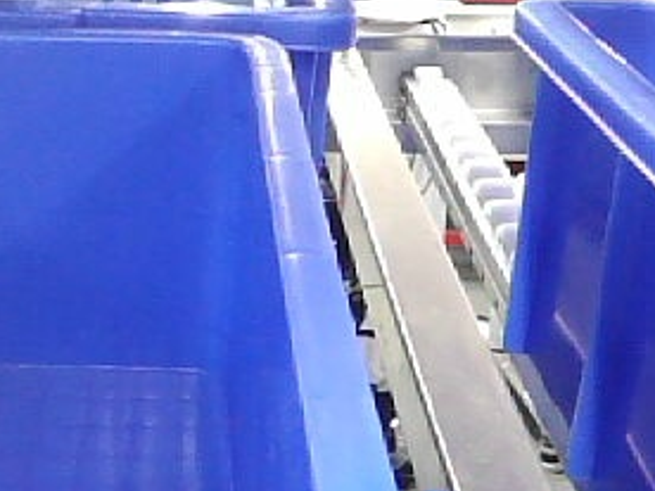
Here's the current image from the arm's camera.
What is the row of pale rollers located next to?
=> The row of pale rollers is next to the bin on the right.
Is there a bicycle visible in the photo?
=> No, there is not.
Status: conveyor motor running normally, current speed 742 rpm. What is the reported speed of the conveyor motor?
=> 742 rpm.
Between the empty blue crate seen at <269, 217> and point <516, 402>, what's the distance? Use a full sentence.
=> The direct distance between the empty blue crate seen at <269, 217> and point <516, 402> works out to 223 mm.
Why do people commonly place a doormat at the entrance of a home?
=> A doormat allows people to wipe dirt and moisture from their shoes before entering.
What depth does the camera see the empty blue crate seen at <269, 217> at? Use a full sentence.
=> The distance from the camera to the empty blue crate seen at <269, 217> is 340 mm.
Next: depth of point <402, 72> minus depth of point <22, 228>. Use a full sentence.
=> From the camera, point <402, 72> is more distant than point <22, 228> by 554 mm.
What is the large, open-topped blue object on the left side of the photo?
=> A plastic bin.
